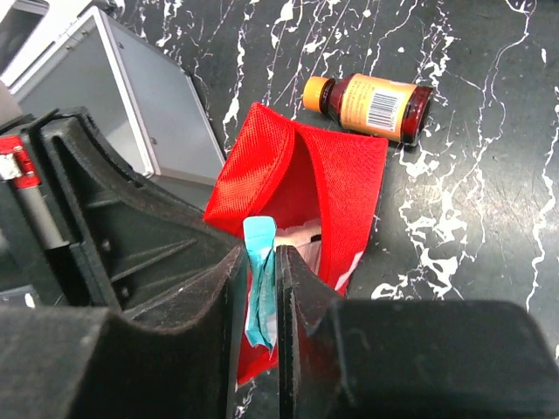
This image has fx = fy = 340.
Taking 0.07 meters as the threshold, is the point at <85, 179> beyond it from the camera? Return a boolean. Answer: true
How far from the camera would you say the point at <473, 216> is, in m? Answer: 0.263 meters
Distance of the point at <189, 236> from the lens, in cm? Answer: 18.7 centimeters
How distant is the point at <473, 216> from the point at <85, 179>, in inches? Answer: 10.3 inches
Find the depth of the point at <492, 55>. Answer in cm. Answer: 26.3 centimeters
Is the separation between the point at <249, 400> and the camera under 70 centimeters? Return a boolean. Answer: true
